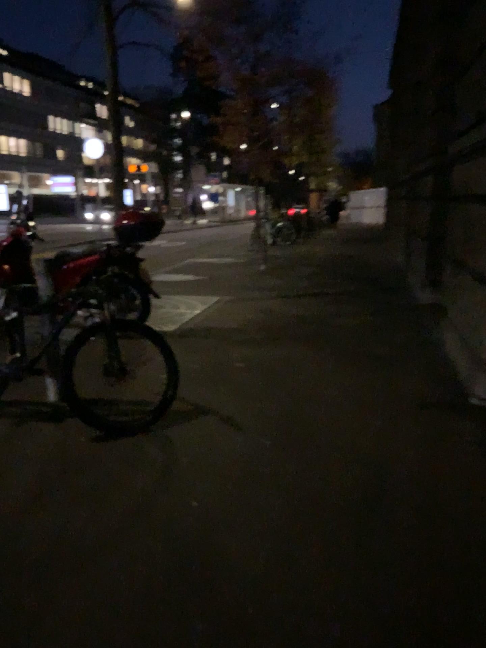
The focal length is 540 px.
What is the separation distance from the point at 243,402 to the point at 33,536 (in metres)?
1.63

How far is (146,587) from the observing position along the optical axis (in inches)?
73.1

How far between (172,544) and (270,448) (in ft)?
3.01

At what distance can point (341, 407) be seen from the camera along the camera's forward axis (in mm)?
3410

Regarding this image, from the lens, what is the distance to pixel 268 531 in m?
2.17

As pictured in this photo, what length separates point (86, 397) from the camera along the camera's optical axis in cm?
356

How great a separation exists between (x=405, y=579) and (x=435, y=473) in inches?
31.6

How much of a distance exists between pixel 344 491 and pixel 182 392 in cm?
155

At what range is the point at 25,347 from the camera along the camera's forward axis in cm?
339

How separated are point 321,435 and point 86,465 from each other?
126 centimetres

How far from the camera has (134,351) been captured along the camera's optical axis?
13.7 feet

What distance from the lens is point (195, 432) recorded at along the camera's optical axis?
306 centimetres

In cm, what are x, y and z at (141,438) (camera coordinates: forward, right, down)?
(299, -55, 67)

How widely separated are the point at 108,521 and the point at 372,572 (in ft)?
3.45

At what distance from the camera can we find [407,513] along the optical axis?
2275 mm

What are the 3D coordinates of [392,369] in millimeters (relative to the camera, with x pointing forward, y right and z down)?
(4129, 1144, 401)

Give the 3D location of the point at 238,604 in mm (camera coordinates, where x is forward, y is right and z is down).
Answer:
(1780, -13, 945)

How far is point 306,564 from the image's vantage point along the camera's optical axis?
1.98m
